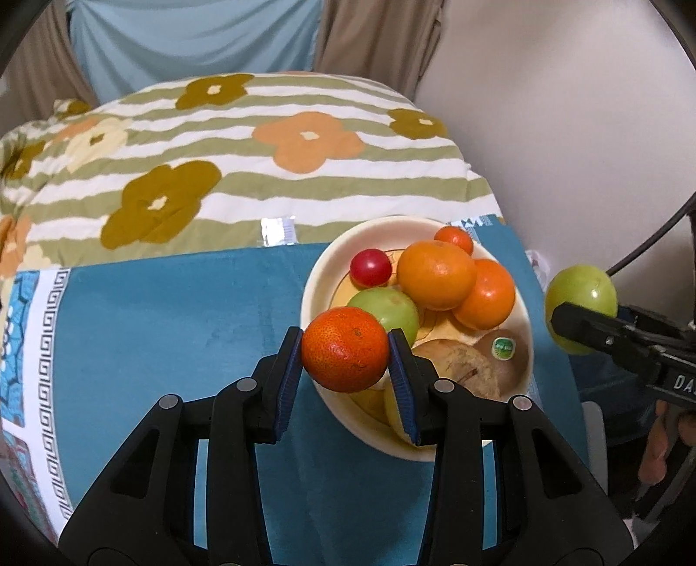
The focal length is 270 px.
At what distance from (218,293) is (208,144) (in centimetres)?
54.1

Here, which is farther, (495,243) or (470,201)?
(470,201)

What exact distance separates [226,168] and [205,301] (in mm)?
440

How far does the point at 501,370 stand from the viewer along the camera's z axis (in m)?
0.162

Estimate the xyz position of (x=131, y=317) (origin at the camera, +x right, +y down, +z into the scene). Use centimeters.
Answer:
(-18.1, 4.3, 16.9)

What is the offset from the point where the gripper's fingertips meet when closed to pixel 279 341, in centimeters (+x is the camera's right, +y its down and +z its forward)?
(-5.0, 2.1, 5.9)

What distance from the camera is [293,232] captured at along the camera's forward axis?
477 mm

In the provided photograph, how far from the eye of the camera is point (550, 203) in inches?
24.46

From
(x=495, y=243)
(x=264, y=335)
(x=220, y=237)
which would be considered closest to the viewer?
(x=264, y=335)

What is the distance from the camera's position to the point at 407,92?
1116mm

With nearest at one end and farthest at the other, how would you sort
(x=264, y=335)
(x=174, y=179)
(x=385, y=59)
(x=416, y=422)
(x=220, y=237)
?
1. (x=416, y=422)
2. (x=264, y=335)
3. (x=220, y=237)
4. (x=174, y=179)
5. (x=385, y=59)

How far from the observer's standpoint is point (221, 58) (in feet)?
2.936

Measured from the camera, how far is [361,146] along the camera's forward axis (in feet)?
2.183

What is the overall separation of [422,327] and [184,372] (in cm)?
19.1

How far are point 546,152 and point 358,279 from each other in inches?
31.33

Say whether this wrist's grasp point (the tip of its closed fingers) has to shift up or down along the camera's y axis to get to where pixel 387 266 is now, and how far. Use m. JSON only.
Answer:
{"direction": "up", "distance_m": 0.035}

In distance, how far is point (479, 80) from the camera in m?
0.745

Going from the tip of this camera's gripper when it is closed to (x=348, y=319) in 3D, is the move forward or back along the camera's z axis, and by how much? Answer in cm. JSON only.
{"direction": "back", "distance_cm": 2.3}

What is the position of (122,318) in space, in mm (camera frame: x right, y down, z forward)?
(-191, 44, 165)

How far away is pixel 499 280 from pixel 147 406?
0.956ft

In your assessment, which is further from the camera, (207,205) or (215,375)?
(207,205)

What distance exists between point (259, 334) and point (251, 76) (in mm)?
989

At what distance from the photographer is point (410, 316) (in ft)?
0.543

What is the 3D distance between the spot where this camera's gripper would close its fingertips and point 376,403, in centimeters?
7.7

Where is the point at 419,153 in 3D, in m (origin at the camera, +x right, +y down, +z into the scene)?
(0.203, -0.317, 0.684)

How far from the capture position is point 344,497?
13.4cm
